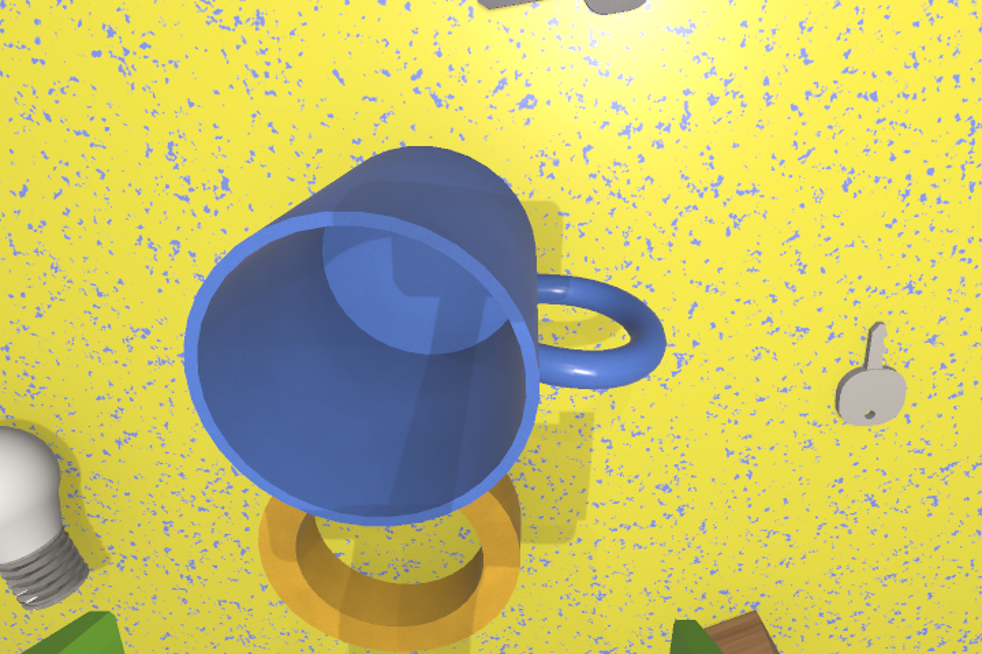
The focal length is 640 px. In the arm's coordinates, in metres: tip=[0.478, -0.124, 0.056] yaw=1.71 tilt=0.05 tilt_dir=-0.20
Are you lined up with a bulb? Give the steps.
Bulb: pixel (10, 511)
Spot straight below the gripper: (472, 313)
Offset right in the picture ≈ -0.170 m
Offset up in the picture ≈ -0.071 m
Picture right, in the arm's axes = (cos(yaw), sin(yaw)) = (cos(1.71), sin(1.71)) = (-0.139, 0.990)
Picture up, in the arm's axes = (-sin(yaw), cos(yaw)) = (-0.990, -0.139)
Move = offset right · picture right + offset up · picture up = -0.170 · (-0.139, 0.990) + (-0.071) · (-0.990, -0.139) = (0.094, -0.158) m
Target = tip + move = (0.478, -0.124) + (0.094, -0.158) = (0.572, -0.282) m
Distance to move = √(0.094² + (-0.158)²) = 0.184 m
Lined up (within 0.02 m)? 0.184 ≥ 0.02, so no
